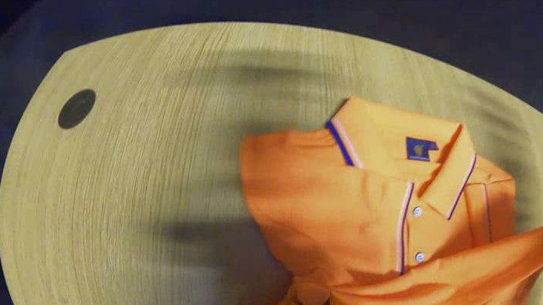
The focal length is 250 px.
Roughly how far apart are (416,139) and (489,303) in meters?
0.22

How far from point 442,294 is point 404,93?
0.25 m

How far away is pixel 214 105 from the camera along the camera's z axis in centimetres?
22.7

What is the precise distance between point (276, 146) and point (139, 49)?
246 millimetres

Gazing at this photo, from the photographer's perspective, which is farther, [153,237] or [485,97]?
[485,97]

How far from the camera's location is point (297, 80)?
0.24 meters

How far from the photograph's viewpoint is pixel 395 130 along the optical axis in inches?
8.70

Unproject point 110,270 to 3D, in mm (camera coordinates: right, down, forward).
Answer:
(-154, 108, 163)

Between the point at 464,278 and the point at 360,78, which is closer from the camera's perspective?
the point at 464,278

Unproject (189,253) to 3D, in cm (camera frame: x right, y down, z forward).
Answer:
(-6.9, 8.7, 17.2)

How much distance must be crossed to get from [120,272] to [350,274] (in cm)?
19.9

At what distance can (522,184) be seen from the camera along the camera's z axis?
220 millimetres

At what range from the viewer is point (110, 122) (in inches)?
8.68

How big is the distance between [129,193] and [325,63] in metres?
0.25

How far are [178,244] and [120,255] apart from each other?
0.06 meters

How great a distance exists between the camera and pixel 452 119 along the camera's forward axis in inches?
9.50

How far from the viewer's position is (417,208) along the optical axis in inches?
7.28

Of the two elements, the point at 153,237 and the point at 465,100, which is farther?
the point at 465,100

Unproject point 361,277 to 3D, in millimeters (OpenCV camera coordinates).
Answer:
(69, 110, 159)

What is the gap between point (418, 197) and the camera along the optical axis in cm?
19.1

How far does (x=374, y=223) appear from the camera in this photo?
0.18m
